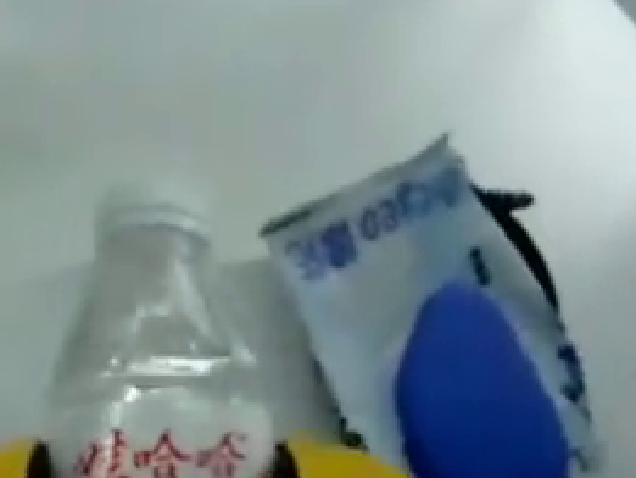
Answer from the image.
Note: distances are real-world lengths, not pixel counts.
(1) Give me the direct distance from point (125, 118) to point (405, 113).
Solution: 16.9 cm.
(2) Of point (210, 410) and point (318, 64), which has the smaller depth?
Solution: Point (210, 410).
(3) Tell me if point (135, 445) is nearer to the camera than 5.1 cm. (yes/no)
Solution: No.
(4) Could you check which is nearer to the camera, point (430, 296) or point (405, 113)?
Solution: Point (430, 296).
(5) What is the depth value of point (125, 118)?
Solution: 19.5 cm.
